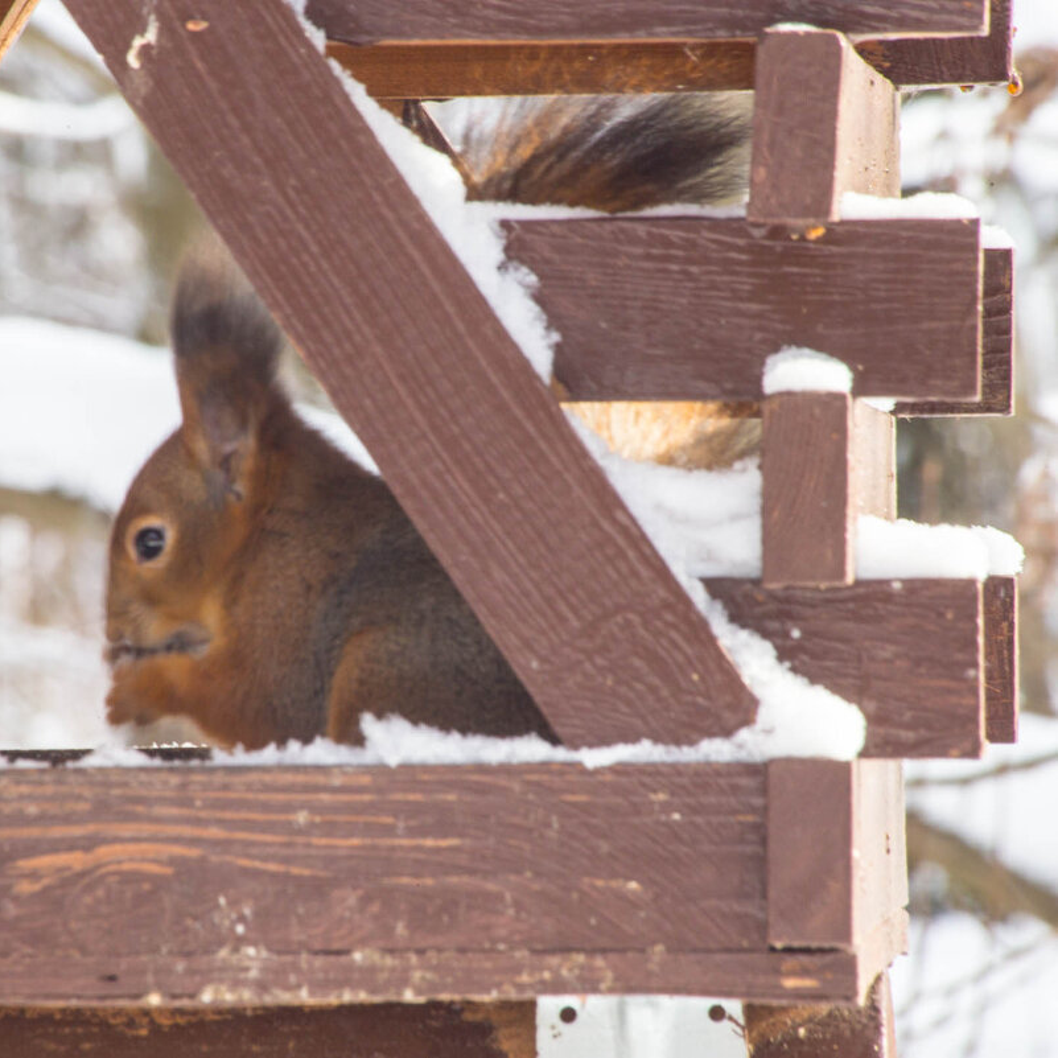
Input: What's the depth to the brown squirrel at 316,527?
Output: About 27.1 inches
